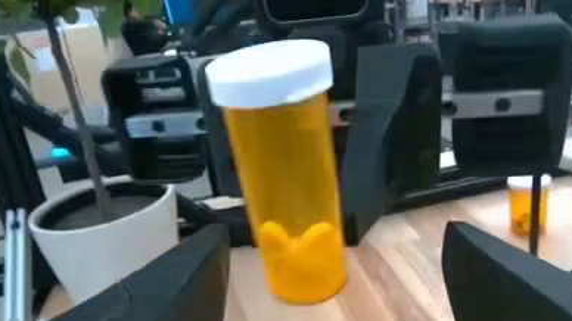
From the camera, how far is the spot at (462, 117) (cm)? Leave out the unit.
19.2
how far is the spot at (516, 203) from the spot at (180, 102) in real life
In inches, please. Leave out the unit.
18.4
